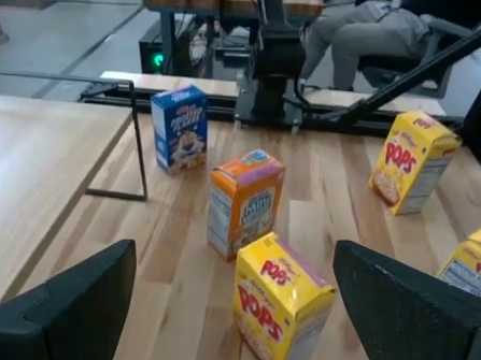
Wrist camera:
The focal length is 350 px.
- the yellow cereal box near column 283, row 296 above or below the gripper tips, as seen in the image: Below.
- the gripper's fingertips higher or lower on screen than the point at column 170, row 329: Higher.
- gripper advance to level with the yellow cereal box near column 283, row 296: 11.7 cm.
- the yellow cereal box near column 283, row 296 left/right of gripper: Right.
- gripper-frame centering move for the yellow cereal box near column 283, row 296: Right 4.5 cm; down 10.0 cm.
